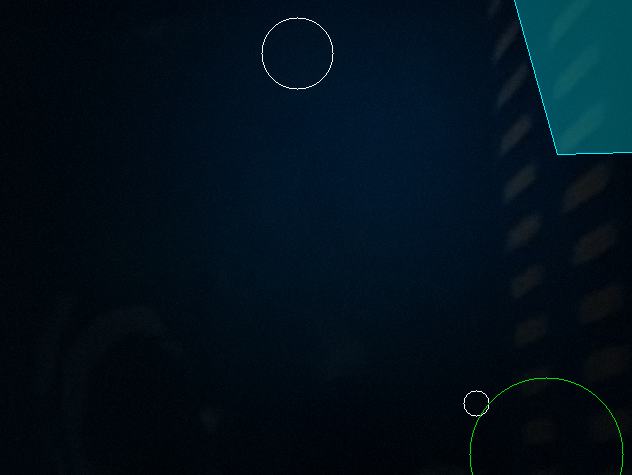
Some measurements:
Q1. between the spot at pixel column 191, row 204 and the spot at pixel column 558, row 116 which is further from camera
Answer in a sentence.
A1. Measured from the camera, the farther of the spot at pixel column 191, row 204 and the spot at pixel column 558, row 116 is the spot at pixel column 191, row 204.

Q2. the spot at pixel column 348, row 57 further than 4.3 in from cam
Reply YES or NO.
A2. YES

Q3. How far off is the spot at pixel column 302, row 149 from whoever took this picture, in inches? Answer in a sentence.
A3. From the lens, the spot at pixel column 302, row 149 is about 6.6 in away.

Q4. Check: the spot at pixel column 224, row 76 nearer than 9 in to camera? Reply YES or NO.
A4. YES

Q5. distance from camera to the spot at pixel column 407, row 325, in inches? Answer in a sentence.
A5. The camera sees the spot at pixel column 407, row 325 at a depth of 6.3 in.

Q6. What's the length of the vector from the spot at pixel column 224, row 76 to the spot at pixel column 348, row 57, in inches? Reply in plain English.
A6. Straight-line distance, the spot at pixel column 224, row 76 to the spot at pixel column 348, row 57: 0.8 in.

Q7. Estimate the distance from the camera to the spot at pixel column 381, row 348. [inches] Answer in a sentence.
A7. From the lens, the spot at pixel column 381, row 348 is about 6.3 in away.

